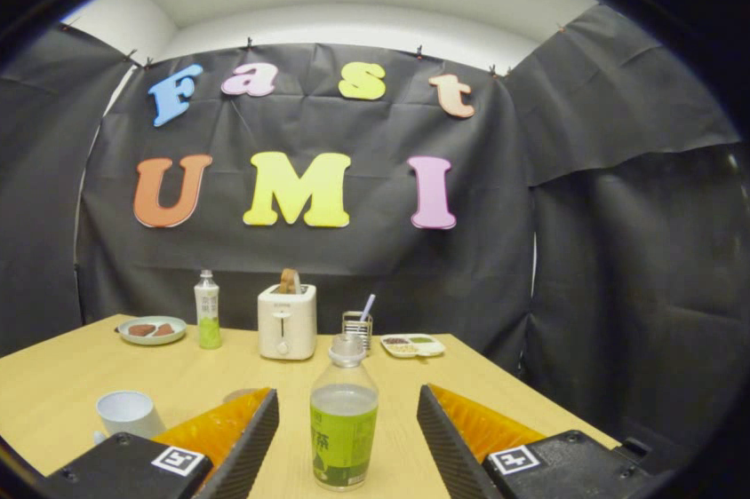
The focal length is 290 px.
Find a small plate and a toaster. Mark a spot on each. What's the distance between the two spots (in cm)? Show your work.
Small plate: at (408, 345), depth: about 69.0 cm
Toaster: at (285, 310), depth: about 59.6 cm
Difference across the image: about 30.7 cm
Depth difference = 69.0 - 59.6 = 9.4 cm
Total distance = sqrt(difference across the image^2 + depth difference^2) = sqrt(30.7^2 + 9.4^2) = 32.1 cm
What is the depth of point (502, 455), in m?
0.06
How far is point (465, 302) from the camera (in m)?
0.94
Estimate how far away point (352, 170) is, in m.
0.92
